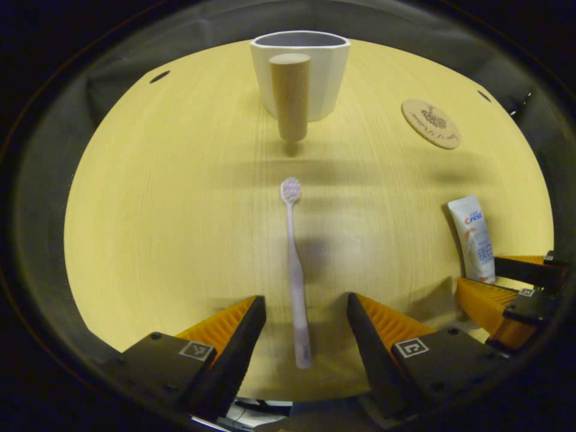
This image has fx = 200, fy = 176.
**Question:** Please tell me the depth of the round wooden handle near (290, 102) as seen from the camera.
**Answer:** About 0.096 meters.

**Question:** depth from camera for point (299, 324)
**Answer:** About 0.131 meters.

**Question:** Depth reading at the pale wooden bench near (165, 228)?
**Answer:** About 0.160 meters.

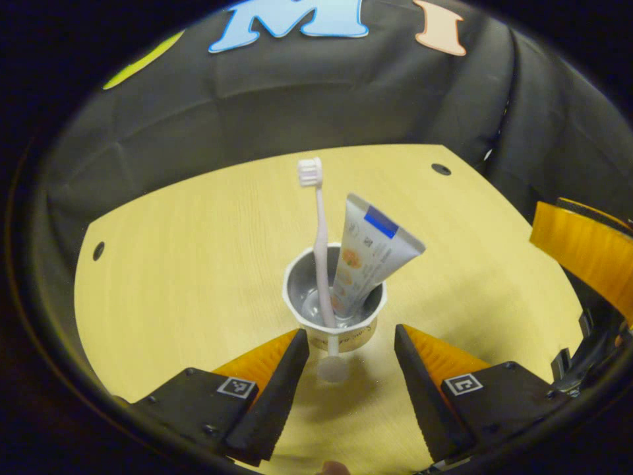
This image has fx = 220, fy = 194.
**Question:** Please tell me the depth of the desk near (185, 264) as seen from the camera.
**Answer:** About 0.301 meters.

**Question:** depth from camera for point (291, 336)
**Answer:** About 0.131 meters.

**Question:** Depth reading at point (322, 138)?
**Answer:** About 0.498 meters.

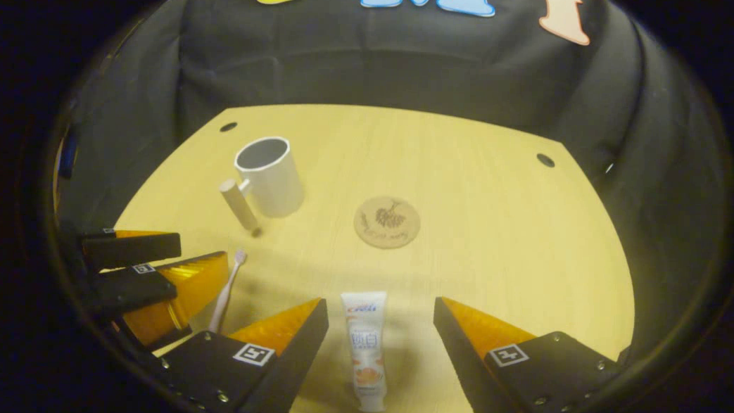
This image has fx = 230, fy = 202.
**Question:** Please tell me the depth of the toothpaste near (365, 357) as seen from the camera.
**Answer:** About 0.175 meters.

**Question:** depth from camera for point (355, 264)
**Answer:** About 0.276 meters.

**Question:** Depth reading at point (287, 105)?
**Answer:** About 0.667 meters.

